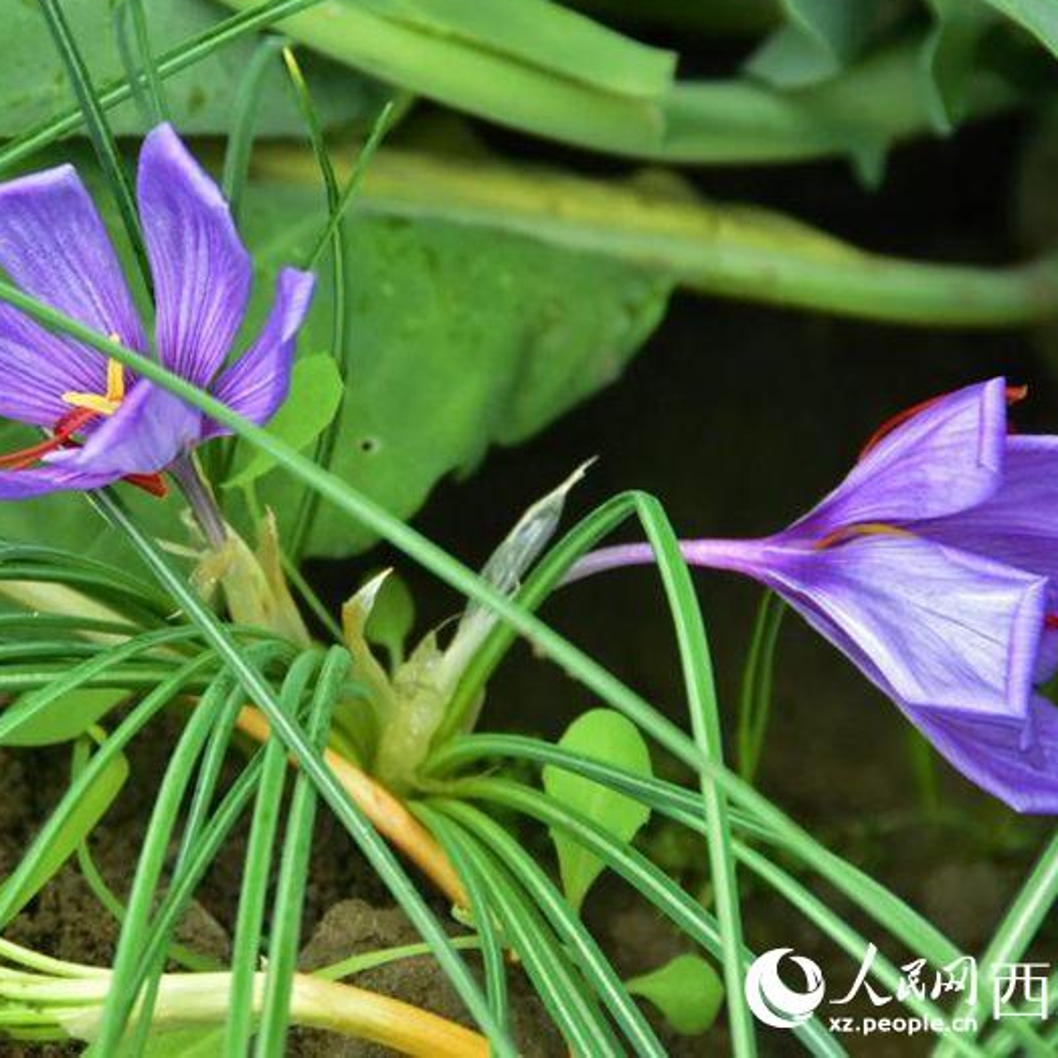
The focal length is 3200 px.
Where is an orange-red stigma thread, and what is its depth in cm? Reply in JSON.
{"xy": [15, 462], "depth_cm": 32.5}
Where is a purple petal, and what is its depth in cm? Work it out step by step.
Location: (919, 615)
Endpoints: (737, 547), (1032, 660)
Apparent size = sqrt((1032 - 737)^2 + (660 - 547)^2) = 316 px
True size: about 3.1 cm
Depth = focal length * true size / apparent size = 3200 * 3.1 / 316 = 31.4 cm
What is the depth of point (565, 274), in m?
0.433
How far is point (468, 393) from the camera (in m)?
0.417
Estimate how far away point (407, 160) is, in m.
0.440
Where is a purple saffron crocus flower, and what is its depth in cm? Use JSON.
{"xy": [98, 298], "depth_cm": 32.0}
